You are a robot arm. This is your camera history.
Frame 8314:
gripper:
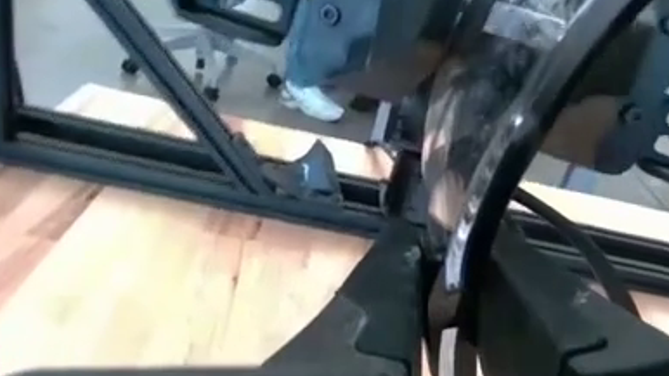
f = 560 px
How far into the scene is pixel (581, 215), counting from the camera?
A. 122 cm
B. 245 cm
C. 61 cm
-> C.
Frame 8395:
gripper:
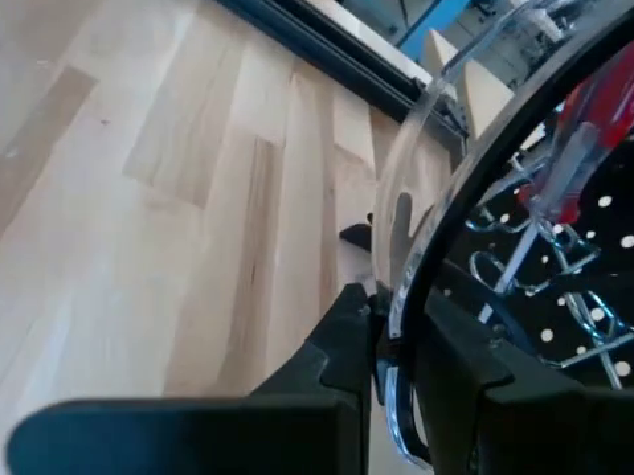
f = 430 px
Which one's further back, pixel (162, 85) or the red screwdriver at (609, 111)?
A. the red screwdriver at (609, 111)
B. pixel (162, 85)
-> B.
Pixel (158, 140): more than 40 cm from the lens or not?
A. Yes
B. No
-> B.
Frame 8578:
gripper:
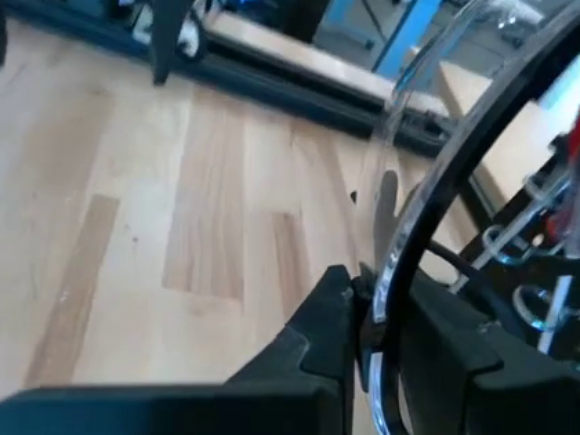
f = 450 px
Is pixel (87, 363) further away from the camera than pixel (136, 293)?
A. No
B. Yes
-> A.
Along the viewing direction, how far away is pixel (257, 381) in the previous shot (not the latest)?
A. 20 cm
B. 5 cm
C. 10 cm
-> A.
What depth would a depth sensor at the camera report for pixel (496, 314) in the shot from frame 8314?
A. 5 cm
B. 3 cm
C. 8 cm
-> C.
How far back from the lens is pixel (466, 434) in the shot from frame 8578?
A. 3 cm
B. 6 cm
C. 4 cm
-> B.
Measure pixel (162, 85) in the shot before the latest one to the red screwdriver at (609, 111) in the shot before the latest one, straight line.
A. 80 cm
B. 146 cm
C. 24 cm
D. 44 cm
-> C.
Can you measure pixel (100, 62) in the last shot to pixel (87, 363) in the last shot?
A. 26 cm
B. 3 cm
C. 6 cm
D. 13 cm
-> A.
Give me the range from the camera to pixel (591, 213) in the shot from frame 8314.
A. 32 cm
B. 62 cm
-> B.
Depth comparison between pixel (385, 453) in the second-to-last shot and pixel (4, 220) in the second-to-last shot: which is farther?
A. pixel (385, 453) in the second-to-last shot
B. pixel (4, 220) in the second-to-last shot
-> A.
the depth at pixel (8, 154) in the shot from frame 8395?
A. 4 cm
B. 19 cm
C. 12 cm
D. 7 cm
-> B.
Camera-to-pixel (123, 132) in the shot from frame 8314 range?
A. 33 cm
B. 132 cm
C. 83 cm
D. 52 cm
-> D.
